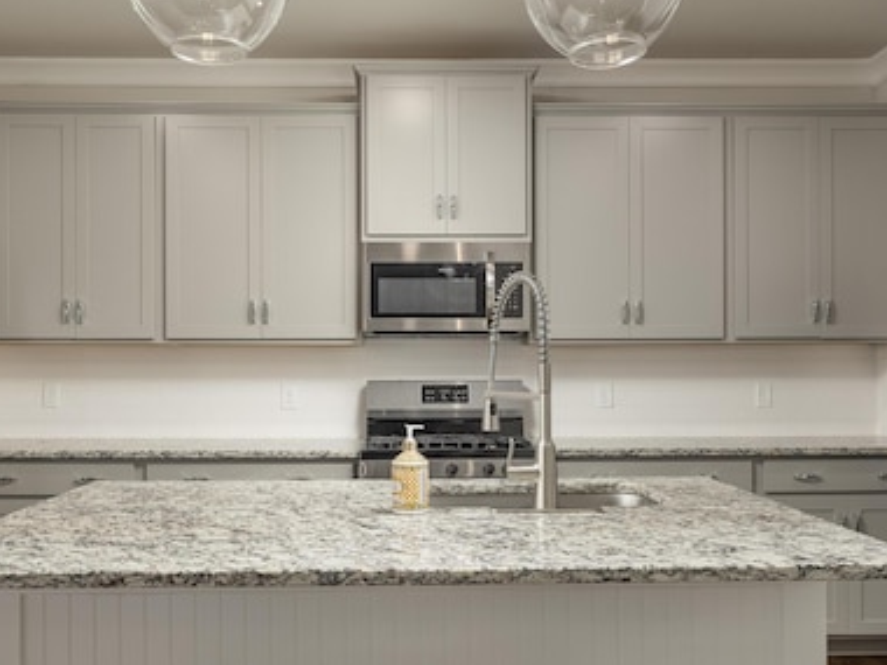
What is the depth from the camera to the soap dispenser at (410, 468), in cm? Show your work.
Edges: (408, 425), (413, 510)
Physical size parallel to the image plane: about 18.9 cm
Size in pixels = sqrt((413 - 408)^2 + (510 - 425)^2) = 85 px
Focal length: about 900 px
Depth = focal length * physical size / size in pixels = 900 * 18.9 / 85 = 200.1 cm
